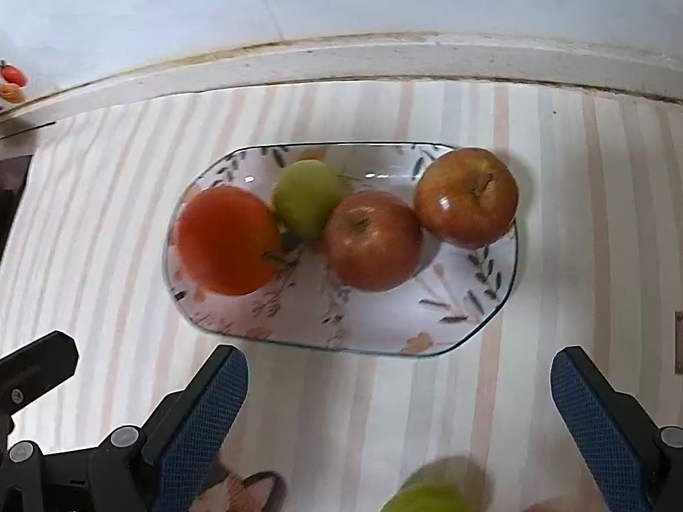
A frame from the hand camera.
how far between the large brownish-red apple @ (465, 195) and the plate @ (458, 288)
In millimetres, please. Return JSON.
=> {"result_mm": 73}
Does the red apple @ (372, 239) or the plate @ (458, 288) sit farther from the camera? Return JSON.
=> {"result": "plate"}
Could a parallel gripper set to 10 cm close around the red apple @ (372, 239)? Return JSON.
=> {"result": true}
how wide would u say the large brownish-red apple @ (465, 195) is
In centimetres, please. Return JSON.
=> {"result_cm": 6.3}
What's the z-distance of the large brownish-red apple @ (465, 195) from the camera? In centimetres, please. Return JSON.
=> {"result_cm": 24.6}
